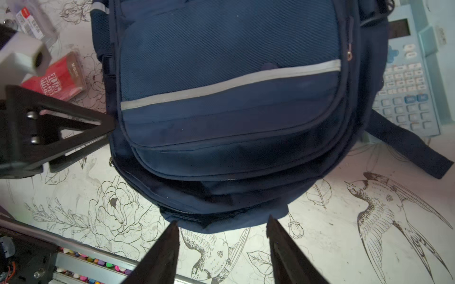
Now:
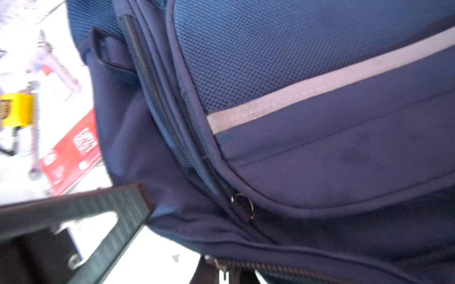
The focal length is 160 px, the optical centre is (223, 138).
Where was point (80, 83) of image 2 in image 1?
[57, 32]
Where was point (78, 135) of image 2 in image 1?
[45, 79]
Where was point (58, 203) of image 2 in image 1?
moved
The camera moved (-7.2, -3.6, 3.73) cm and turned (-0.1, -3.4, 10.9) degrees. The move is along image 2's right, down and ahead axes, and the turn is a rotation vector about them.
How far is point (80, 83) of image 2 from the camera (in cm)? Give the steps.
In image 1: (57, 32)
Lens distortion: small, but non-square pixels can throw off triangulation
Depth ≈ 28.6 cm
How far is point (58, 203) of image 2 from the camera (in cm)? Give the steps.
In image 1: it moved, so can't triangulate
Depth ≈ 6.7 cm
